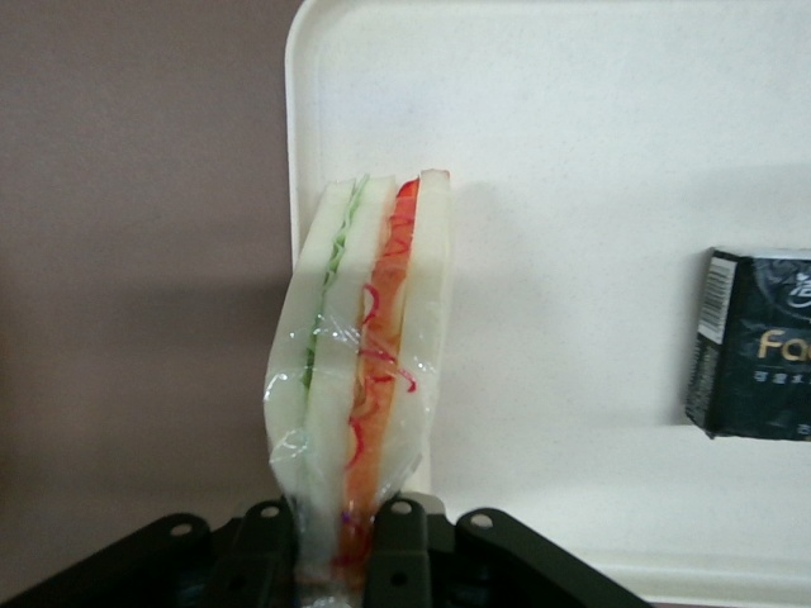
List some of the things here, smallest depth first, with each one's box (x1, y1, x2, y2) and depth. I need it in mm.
- black tissue pack: [686, 248, 811, 441]; 186 mm
- white tray: [286, 0, 811, 607]; 198 mm

